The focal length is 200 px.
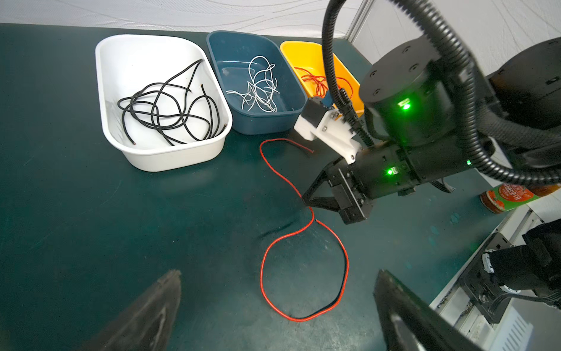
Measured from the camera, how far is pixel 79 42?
376 millimetres

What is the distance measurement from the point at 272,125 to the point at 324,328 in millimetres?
305

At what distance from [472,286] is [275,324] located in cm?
35.5

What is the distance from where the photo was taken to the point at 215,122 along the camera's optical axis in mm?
351

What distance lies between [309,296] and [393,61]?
0.273m

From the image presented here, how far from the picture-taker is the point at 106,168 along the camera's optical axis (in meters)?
0.278

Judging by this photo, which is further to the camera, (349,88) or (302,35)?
(302,35)

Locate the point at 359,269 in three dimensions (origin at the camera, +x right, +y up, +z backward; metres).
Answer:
(0.124, -0.137, -0.319)

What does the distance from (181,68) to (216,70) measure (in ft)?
0.346

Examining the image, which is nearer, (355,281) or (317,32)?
(355,281)

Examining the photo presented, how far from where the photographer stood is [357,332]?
0.274 meters

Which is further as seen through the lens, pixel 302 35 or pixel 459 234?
pixel 302 35

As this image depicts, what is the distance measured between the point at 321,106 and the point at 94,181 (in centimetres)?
31.7

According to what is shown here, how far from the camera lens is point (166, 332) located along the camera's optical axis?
84 millimetres

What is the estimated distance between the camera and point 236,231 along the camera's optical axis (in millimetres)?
290

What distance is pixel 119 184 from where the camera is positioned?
0.273 m

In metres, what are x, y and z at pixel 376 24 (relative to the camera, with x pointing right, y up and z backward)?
(0.353, 0.524, -0.729)

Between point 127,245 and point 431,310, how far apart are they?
29.9 centimetres

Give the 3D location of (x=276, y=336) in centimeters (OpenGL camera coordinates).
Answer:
(-0.5, -18.1, -24.5)

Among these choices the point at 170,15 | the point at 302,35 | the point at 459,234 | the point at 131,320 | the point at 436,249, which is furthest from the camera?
the point at 302,35

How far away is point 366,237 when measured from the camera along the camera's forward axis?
13.84 inches

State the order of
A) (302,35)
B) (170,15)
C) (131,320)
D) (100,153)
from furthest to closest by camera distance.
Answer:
(302,35)
(170,15)
(100,153)
(131,320)

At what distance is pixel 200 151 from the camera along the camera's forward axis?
0.286m
